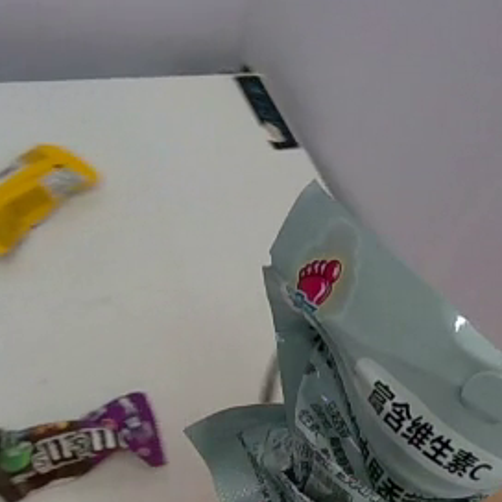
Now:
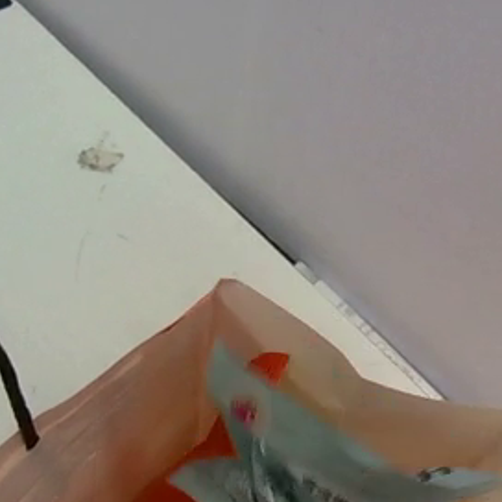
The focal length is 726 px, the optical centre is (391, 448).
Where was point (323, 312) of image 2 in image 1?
hidden
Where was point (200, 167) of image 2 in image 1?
hidden
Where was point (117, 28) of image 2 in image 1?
[368, 184]
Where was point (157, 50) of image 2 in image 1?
[392, 207]
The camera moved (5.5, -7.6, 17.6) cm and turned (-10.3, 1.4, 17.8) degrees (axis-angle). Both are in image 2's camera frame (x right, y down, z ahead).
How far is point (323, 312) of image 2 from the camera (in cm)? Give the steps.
In image 1: hidden, so can't triangulate
Depth by eye ≈ 54.6 cm
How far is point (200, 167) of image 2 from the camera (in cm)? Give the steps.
In image 1: hidden, so can't triangulate
Depth by eye ≈ 57.1 cm
